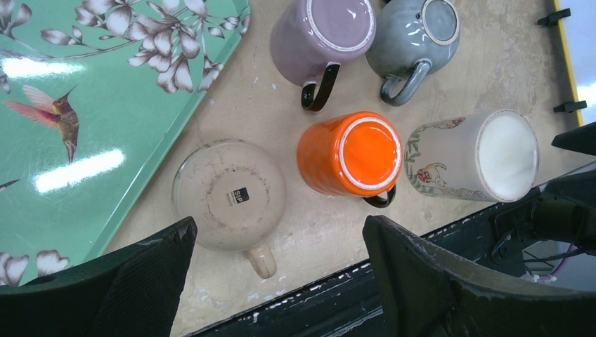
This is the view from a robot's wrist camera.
<question>Trimming the image upward from its lower edge, which of the orange mug or the handle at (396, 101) is the first to be trimmed off?</question>
<answer>The orange mug.</answer>
<question>Which vertical rule-of-thirds line is the handle nearer to: right or left?</question>
<answer>Right.</answer>
